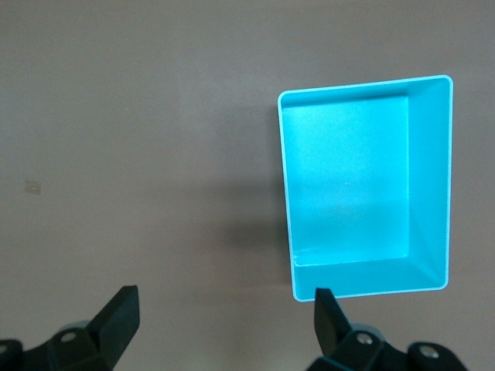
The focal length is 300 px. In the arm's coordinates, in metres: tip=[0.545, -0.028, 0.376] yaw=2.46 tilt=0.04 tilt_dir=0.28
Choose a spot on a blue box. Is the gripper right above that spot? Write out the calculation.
Blue box: at (366, 147)
Spot straight below the gripper: (246, 188)
Gap right in the picture: about 0.211 m
Gap up in the picture: about 0.071 m
Picture right, in the arm's axes = (cos(yaw), sin(yaw)) = (cos(2.46), sin(2.46)) = (-0.777, 0.630)
Picture up, in the arm's axes = (-sin(yaw), cos(yaw)) = (-0.630, -0.777)
Move = gap right * picture right + gap up * picture up = 0.211 * (-0.777, 0.630) + 0.071 * (-0.630, -0.777) = (-0.209, 0.078) m
New position = tip + move = (0.545, -0.028) + (-0.209, 0.078) = (0.336, 0.050) m
Distance to move = sqrt((-0.209)^2 + 0.078^2) = 0.223 m
Lined up (within 0.02 m)? 0.223 >= 0.02, so no
